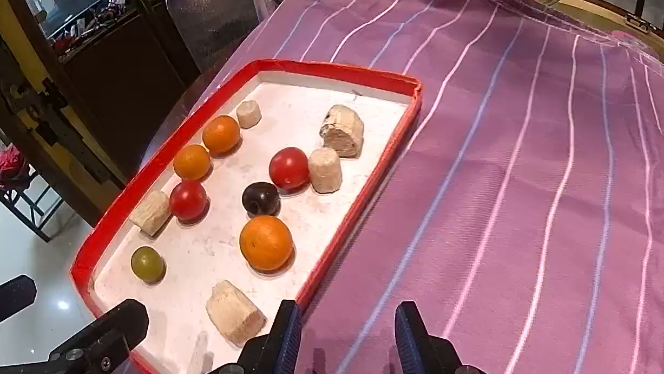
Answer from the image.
- width of the smooth round red tomato located at (288, 168)? (Unit: centimetres) No need to be exact. Answer in a sentence.
- For the smooth round red tomato located at (288, 168), the width is 3 cm.
- Camera-wise, the smooth round red tomato located at (288, 168) or the red-rimmed white tray, which is closer? Answer in a sentence.
- Depth-wise, of the smooth round red tomato located at (288, 168) and the red-rimmed white tray, the nearer is the red-rimmed white tray.
- Measure the red-rimmed white tray located at (183, 347) to the smooth round red tomato located at (288, 168), straight line. (Unit: centimetres) No need to be exact. Answer in a sentence.
- The smooth round red tomato located at (288, 168) lies at a distance from the red-rimmed white tray located at (183, 347) of about 15 cm.
